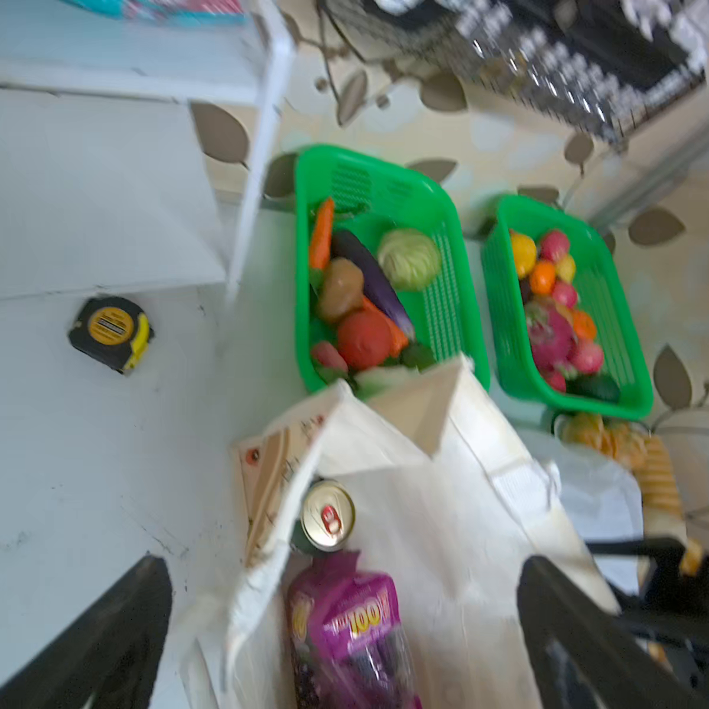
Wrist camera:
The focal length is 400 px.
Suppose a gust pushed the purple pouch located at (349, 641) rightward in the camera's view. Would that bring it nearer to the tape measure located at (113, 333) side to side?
no
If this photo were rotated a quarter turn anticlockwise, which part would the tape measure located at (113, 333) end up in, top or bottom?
bottom
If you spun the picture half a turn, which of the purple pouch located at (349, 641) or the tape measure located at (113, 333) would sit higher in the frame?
the purple pouch
